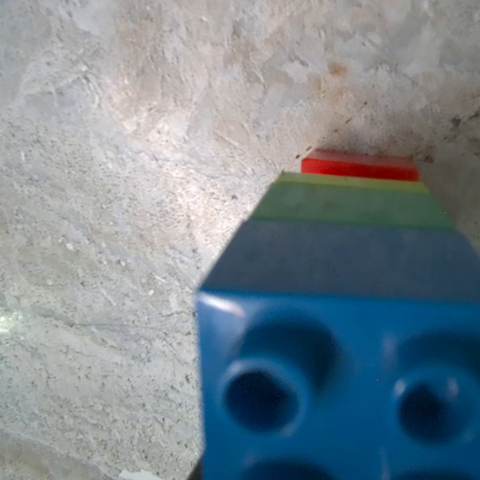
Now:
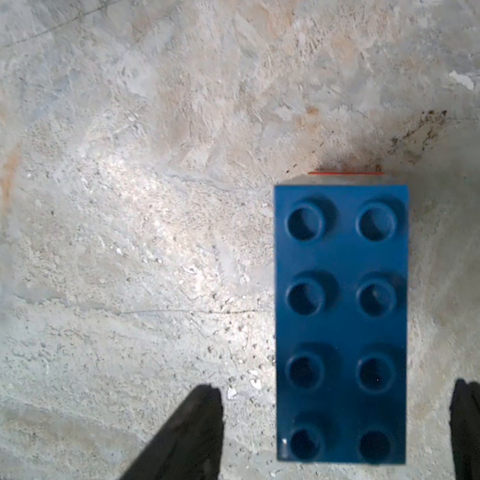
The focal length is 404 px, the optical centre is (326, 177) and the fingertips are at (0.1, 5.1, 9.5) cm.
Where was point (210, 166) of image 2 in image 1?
[189, 141]
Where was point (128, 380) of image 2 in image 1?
[86, 404]
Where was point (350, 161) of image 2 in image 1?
[389, 148]
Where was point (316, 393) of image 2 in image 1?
out of view
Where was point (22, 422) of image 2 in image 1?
out of view
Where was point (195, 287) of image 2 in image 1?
[169, 301]
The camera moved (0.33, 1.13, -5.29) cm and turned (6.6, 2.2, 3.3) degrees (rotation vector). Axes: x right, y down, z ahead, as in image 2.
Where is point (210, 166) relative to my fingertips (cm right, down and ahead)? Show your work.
Same point in image 1: (189, 141)
Lens distortion: small
Corrected for the turn = (189, 141) rotated by (-6.6, -2.2, -3.3) degrees = (171, 196)
Disparity in x = 171 - 210 = -39 px
Pixels from centre = 171 - 326 = -155 px
Depth = (focal length × move right - pixels from centre × move ahead) / disparity = (404 × 0.33 - (-155) × (-5.29)) / (-39) = (133.32 - 819.95) / (-39) = -686.63 / (-39) = 17.6 cm
Right of the camera = (x - centre x) × depth / focal length = (210 - 326) × 17.6 / 404 = -5.1 cm
Down from the camera = (y - centre y) × depth / focal length = (166 - 177) × 17.6 / 404 = -0.5 cm
From the fingertips = (right, down, depth) - fingertips = (-5.1, -0.5, 17.6) - (0.1, 5.1, 9.5) = (-5.2, -5.6, 8.1) cm
Between the fingers? no
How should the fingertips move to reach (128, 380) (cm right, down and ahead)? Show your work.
Same point in image 1: (86, 404)
Lens distortion: small
Corrected for the turn = (86, 404) rotated by (-6.6, -2.2, -3.3) degrees = (61, 492)
Disparity in y = 492 - 380 = 112 px
Pixels from centre = 492 - 177 = 315 px
Depth = (focal length × move down - pixels from centre × move ahead) / disparity = (404 × 1.13 - 315 × (-5.29)) / 112 = (456.52 - (-1666.35)) / 112 = 2122.87 / 112 = 19.0 cm
Right of the camera ≈ -9.4 cm
Down from the camera ≈ 8.9 cm
From the fingertips = (right, down, depth) - fingertips = (-9.4, 8.9, 19.0) - (0.1, 5.1, 9.5) = (-9.5, 3.8, 9.5) cm
Between the fingers? no
